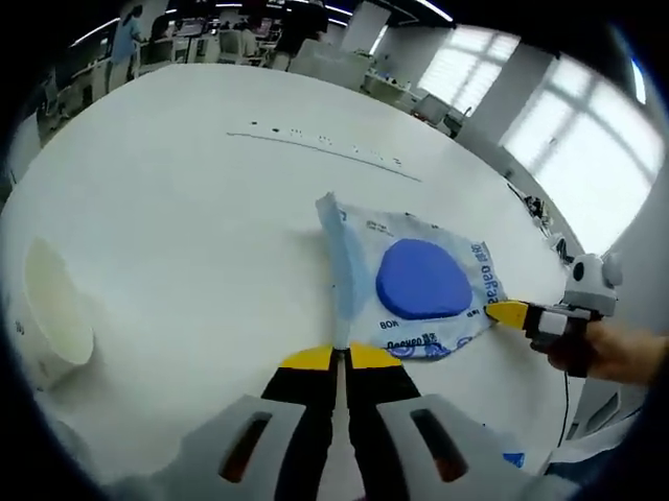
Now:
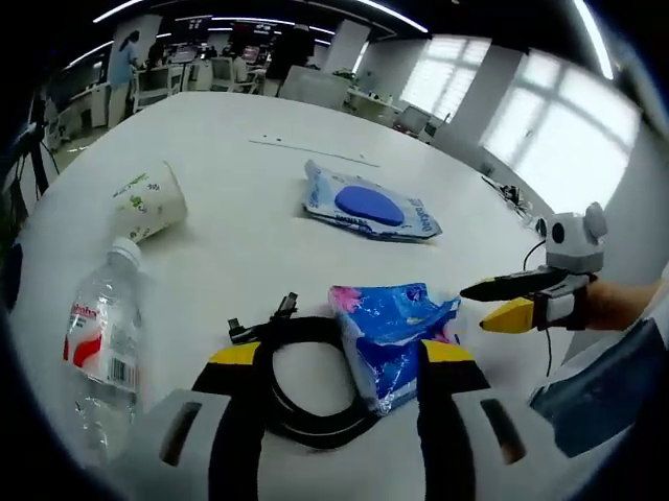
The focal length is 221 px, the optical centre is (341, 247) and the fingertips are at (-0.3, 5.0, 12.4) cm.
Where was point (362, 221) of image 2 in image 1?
[429, 335]
